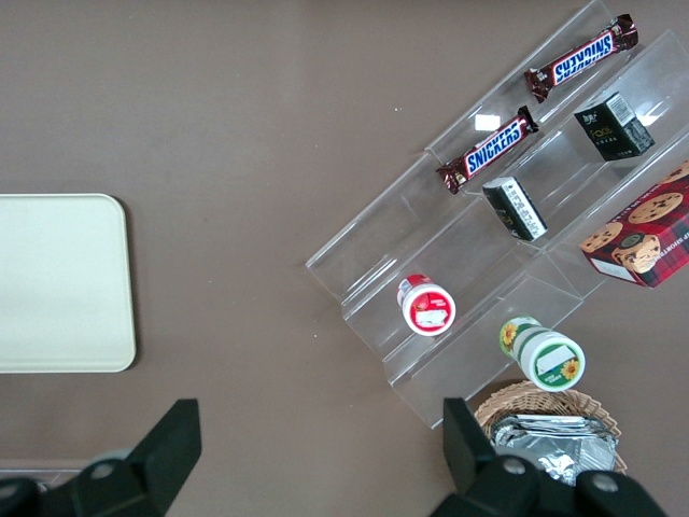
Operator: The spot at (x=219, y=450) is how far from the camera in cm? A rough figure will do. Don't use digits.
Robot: Sixty-six centimetres
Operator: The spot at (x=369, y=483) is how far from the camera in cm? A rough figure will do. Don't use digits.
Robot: Sixty-seven centimetres
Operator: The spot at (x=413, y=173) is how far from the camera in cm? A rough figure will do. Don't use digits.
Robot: Fifty-nine centimetres
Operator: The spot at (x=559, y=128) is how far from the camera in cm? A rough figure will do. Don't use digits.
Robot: Fifty-six centimetres
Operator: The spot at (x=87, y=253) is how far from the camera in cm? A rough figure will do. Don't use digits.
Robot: Sixty-two centimetres
